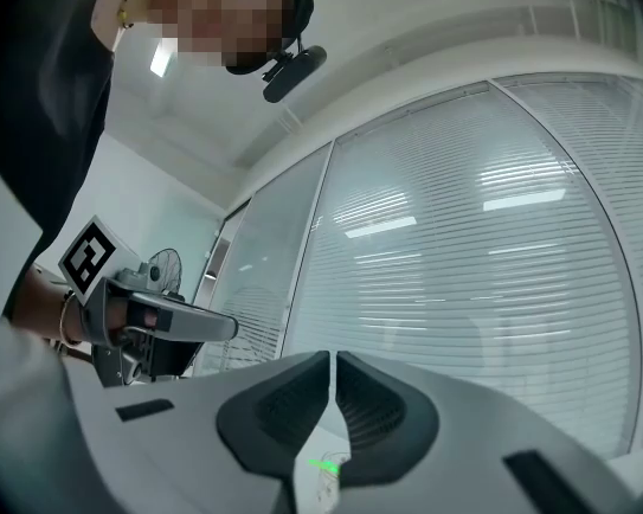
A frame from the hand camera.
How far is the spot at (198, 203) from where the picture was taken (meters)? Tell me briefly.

Close to 2.10 m.

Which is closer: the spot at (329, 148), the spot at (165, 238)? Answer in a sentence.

The closer one is the spot at (329, 148).

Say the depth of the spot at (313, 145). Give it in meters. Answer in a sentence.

It's roughly 1.35 m from the lens.

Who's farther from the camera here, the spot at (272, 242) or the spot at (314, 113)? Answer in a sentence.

That's the spot at (314, 113).

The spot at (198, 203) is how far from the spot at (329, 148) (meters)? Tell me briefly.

approx 1.92 m

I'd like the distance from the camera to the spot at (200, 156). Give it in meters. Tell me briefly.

Approximately 2.21 m.

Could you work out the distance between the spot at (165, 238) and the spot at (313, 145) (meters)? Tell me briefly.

Close to 1.93 m.

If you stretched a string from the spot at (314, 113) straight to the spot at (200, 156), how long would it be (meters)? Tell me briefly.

Straight line: 1.74 m.

